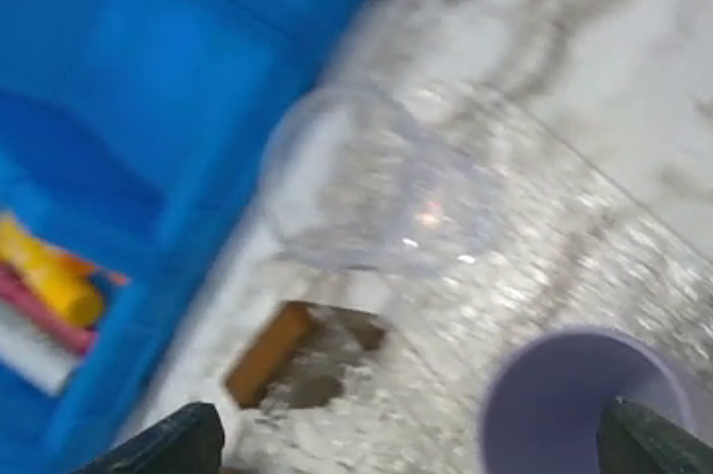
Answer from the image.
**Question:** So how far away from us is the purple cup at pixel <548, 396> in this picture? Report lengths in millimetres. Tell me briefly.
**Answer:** 296 mm or so.

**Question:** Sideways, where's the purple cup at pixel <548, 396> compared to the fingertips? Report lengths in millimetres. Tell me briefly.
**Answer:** Just about 48 mm to the right.

